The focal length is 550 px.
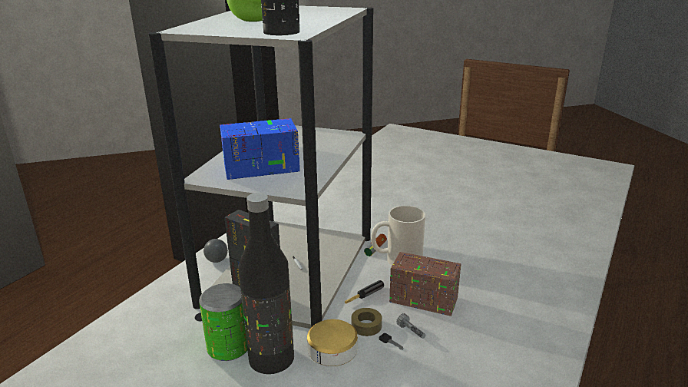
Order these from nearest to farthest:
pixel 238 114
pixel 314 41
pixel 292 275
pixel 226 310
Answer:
1. pixel 314 41
2. pixel 226 310
3. pixel 292 275
4. pixel 238 114

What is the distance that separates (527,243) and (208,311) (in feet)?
2.412

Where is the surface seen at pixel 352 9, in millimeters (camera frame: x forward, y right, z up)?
(1027, 15, 343)

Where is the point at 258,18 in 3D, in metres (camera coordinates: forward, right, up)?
(0.887, -0.138, 0.282)

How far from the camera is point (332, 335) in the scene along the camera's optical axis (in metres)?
0.922

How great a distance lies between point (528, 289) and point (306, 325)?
17.50 inches

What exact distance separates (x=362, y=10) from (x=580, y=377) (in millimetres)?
731

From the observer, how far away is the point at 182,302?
1064 millimetres

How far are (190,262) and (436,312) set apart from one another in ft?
1.513

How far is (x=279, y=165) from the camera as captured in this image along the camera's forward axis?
959 mm

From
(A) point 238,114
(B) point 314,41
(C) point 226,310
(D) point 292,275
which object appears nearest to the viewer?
(B) point 314,41

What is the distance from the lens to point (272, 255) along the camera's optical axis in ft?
2.670

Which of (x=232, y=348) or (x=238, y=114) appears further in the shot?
(x=238, y=114)

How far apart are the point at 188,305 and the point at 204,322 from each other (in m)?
0.175

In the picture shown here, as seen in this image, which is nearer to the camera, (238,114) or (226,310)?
(226,310)

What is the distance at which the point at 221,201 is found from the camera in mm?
2199

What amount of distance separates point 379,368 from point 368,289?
193 mm

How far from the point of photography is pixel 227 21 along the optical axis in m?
0.921

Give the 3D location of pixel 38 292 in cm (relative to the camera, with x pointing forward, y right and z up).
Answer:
(230.0, -127.7, -41.5)

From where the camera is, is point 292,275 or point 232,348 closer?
point 232,348

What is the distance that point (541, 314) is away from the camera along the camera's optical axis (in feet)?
3.344

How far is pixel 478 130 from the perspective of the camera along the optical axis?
7.922 feet

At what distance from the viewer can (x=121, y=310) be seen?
3.419 ft
